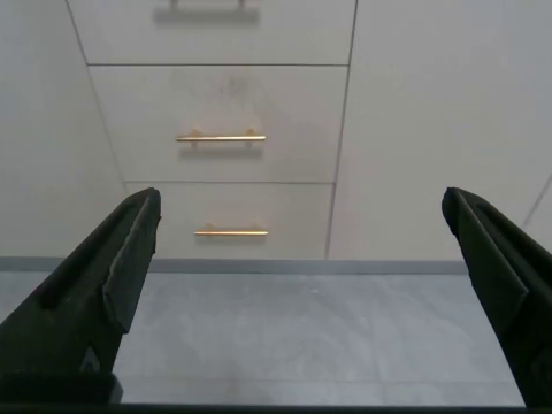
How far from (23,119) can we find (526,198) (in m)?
0.987

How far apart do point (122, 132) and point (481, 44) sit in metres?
0.607

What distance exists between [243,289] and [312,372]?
25.7 cm

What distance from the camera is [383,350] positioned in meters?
0.822

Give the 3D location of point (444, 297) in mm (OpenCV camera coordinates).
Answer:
(407, 218, 906)

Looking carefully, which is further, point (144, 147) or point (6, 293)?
point (6, 293)

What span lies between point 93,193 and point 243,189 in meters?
0.305

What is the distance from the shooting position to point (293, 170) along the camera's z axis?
732mm

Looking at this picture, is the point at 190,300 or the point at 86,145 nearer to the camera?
the point at 86,145

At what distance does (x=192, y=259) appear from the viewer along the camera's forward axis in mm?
963

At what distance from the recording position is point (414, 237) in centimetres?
87.2

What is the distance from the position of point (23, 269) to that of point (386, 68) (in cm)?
102.4

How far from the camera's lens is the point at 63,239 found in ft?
2.851

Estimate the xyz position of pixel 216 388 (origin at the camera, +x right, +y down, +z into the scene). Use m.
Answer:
(-0.123, 0.377, 0.782)

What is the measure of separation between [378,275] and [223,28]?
2.228 ft

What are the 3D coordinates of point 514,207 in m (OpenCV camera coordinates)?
(0.516, 0.001, 0.810)

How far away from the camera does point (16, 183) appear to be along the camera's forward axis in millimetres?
750

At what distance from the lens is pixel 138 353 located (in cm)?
83.6

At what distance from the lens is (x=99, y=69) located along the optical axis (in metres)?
0.589

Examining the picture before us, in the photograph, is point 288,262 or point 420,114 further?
point 288,262

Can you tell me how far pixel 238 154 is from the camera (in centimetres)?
70.4
